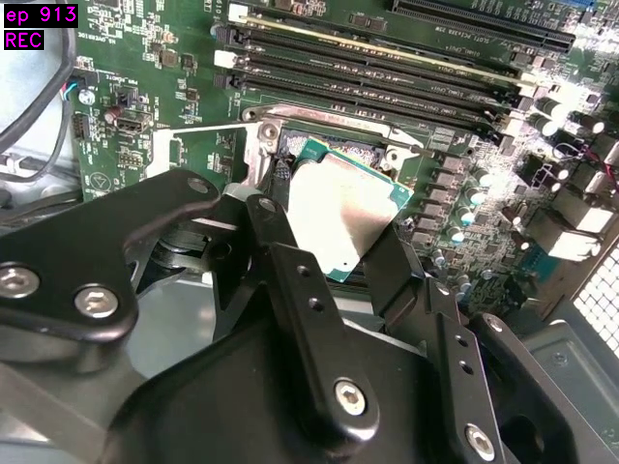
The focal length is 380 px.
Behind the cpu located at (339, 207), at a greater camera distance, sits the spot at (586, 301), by 0.075 meters.
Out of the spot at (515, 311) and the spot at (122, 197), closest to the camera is the spot at (122, 197).
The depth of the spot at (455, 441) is 0.066 meters.
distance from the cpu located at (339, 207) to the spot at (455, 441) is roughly 0.095 meters
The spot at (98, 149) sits 0.219 meters from the camera.
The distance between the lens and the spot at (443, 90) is 0.199 meters.
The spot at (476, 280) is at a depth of 0.272 meters.
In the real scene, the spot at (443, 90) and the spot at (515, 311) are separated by 0.168 meters, point to point.
